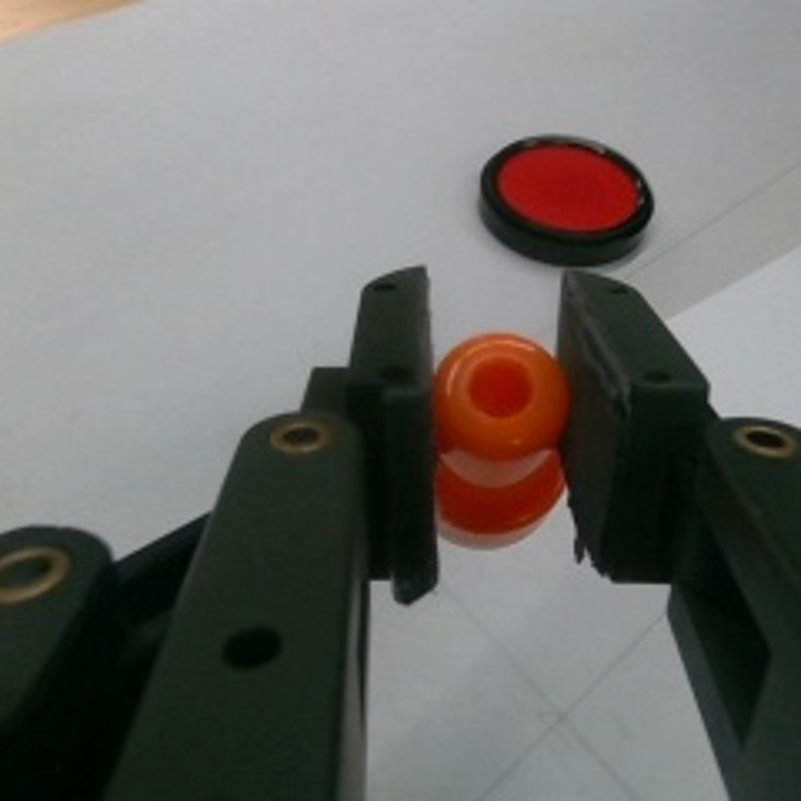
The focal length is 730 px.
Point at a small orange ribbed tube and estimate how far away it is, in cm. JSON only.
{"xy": [498, 382], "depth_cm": 10.6}
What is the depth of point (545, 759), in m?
0.169
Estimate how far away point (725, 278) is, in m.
0.277
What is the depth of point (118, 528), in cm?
19.5
